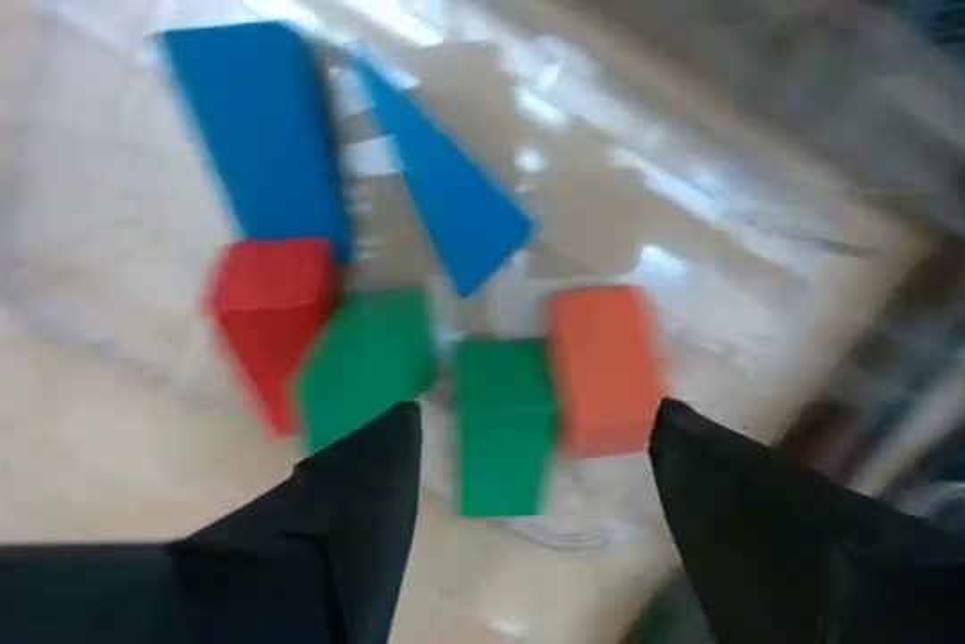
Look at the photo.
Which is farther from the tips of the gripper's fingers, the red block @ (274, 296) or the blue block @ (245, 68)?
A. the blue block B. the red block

A

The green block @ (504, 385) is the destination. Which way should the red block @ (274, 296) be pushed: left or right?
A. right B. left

A

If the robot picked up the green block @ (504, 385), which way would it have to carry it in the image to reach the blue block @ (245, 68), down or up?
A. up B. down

A

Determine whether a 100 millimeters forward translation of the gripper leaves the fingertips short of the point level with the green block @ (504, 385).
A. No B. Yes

A

